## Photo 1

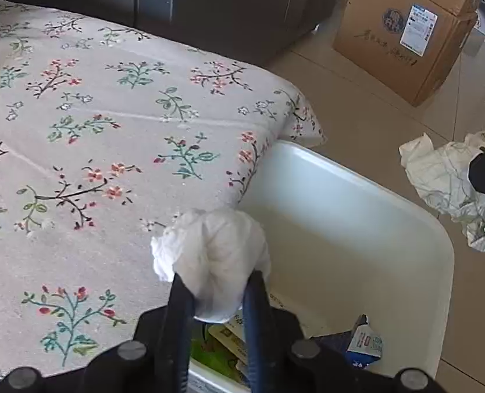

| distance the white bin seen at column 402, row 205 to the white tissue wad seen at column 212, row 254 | 25.8cm |
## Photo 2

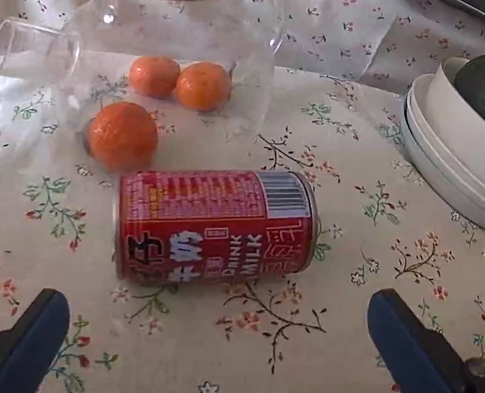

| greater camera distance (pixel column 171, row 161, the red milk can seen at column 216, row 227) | pixel column 171, row 161 |
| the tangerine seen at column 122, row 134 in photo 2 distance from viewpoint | 18.9cm |
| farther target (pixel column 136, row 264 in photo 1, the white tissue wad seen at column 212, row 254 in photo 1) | pixel column 136, row 264 in photo 1 |
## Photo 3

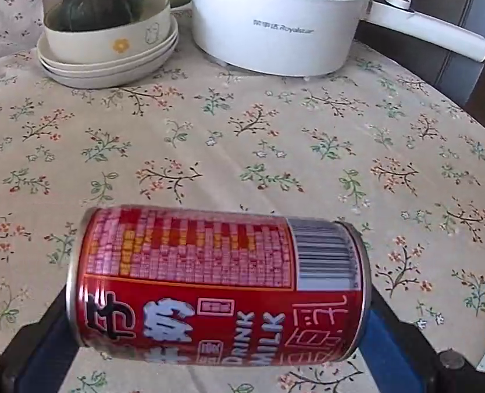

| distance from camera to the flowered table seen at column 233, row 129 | 34.4cm |
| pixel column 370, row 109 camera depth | 40.0cm |
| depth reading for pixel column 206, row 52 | 41.3cm |
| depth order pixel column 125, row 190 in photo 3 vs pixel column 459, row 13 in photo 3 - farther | pixel column 459, row 13 in photo 3 |
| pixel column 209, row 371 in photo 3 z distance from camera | 19.8cm |
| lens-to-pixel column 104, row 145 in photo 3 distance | 31.3cm |
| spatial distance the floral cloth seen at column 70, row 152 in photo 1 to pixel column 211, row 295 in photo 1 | 16.5cm |
